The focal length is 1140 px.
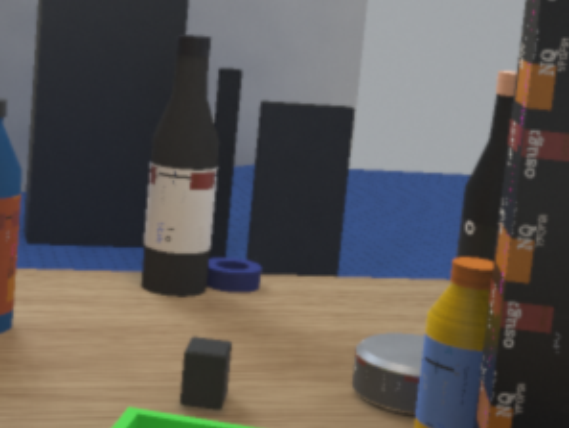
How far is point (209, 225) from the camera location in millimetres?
1025

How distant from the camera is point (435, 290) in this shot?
1.133 m

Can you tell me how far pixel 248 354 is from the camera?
88.5cm

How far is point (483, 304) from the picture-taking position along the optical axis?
28.29 inches
